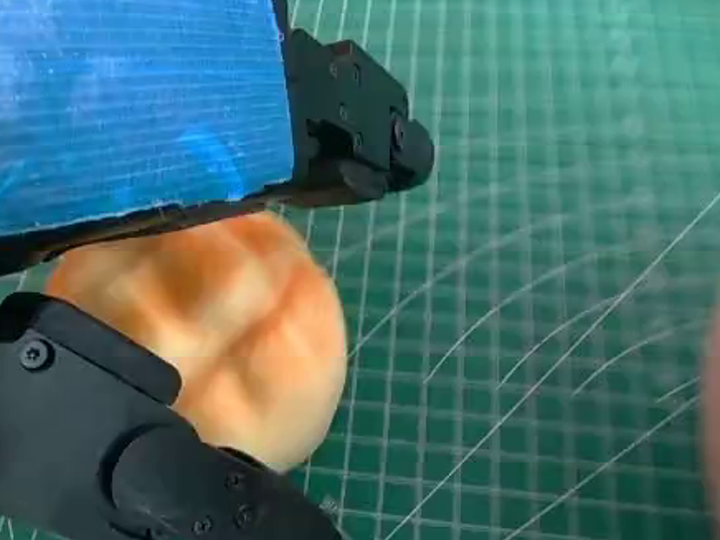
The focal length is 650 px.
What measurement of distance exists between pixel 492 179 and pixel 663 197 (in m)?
0.05

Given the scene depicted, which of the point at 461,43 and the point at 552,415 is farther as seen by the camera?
the point at 461,43

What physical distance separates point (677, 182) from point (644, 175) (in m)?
0.01

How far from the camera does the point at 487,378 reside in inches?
7.00

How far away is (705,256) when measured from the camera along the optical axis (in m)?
0.20

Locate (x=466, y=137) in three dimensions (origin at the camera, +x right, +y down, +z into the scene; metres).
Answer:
(0.035, -0.044, 0.224)

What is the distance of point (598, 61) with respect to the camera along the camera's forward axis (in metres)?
0.24

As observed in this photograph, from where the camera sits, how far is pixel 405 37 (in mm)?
249

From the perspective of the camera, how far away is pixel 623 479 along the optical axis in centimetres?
16.5

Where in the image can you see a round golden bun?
(223, 329)

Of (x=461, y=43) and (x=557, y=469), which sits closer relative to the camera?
(x=557, y=469)

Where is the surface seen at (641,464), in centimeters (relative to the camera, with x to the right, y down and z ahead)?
(7.1, 4.9, 16.7)

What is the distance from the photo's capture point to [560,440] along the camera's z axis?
0.17 metres

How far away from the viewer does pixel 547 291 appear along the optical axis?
19.3 centimetres

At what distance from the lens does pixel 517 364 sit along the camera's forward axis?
18.0 cm
